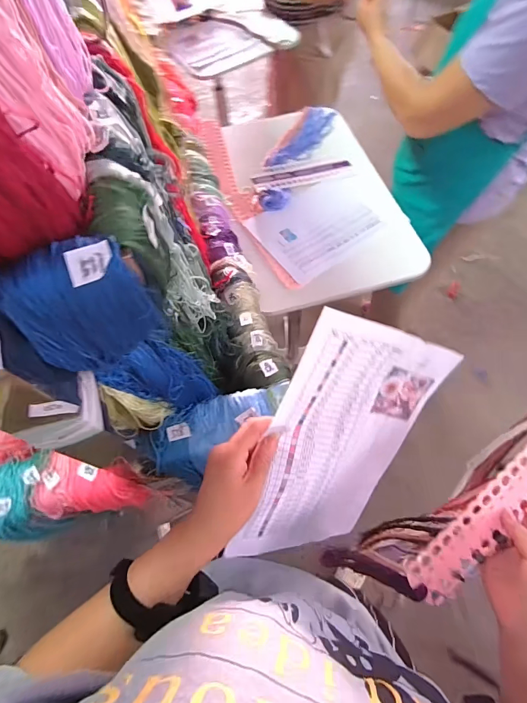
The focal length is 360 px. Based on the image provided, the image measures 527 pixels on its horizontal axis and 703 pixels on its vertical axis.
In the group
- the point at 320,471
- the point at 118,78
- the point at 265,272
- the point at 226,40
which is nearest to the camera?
the point at 118,78

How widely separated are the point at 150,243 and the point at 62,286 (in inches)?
2.63

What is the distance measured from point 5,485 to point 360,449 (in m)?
0.44

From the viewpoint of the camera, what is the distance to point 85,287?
0.739 feet

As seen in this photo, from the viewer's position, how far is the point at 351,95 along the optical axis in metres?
1.91

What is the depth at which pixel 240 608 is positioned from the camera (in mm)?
286

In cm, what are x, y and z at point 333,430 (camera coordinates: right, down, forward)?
(8.0, 9.0, 41.5)

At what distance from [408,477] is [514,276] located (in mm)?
1466

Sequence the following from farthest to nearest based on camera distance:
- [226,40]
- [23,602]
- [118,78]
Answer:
[23,602] → [226,40] → [118,78]

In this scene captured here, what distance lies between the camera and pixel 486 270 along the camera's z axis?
6.935 feet

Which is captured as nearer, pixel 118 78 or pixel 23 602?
pixel 118 78

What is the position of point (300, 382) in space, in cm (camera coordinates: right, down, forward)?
(3.7, 3.1, 36.3)

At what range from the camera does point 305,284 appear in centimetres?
71.1

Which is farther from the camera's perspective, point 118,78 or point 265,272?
point 265,272

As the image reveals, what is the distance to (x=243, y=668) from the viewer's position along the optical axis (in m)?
0.23

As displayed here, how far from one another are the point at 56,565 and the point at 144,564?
1330mm

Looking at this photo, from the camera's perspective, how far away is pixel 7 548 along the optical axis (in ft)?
4.42

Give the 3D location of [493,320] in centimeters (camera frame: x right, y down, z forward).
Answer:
(107.0, -14.2, 169.2)

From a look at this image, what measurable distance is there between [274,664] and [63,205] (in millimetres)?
322

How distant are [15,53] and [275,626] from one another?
1.323 ft

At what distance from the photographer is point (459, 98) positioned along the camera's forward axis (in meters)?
0.71

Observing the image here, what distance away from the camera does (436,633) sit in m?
1.08
